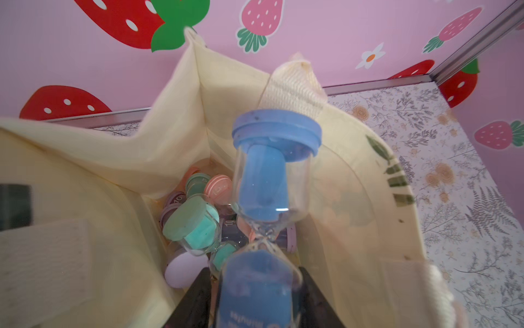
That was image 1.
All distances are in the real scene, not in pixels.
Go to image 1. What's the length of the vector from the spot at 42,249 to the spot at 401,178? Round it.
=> 19 centimeters or so.
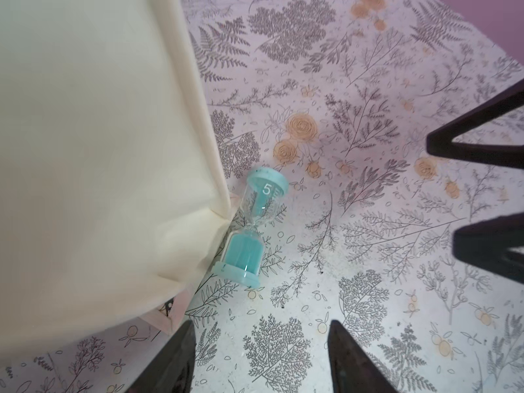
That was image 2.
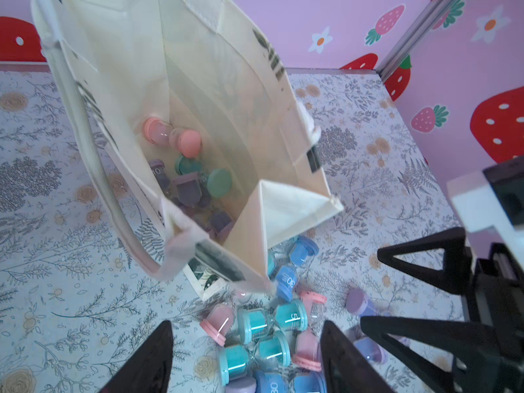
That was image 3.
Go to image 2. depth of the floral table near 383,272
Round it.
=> I'd estimate 22 centimeters.
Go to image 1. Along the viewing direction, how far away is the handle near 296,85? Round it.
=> About 11 centimeters from the camera.
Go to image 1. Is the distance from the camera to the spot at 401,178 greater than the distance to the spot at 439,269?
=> no
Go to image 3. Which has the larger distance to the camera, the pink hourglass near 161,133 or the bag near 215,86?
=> That would be the pink hourglass.
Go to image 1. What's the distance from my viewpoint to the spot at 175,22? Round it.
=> The camera is 26 centimeters from the spot at 175,22.
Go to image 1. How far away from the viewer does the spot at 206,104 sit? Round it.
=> About 14 centimeters from the camera.
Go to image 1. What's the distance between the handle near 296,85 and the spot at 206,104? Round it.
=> Somewhere around 7 centimeters.
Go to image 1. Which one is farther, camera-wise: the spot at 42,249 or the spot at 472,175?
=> The spot at 472,175 sits farther back.
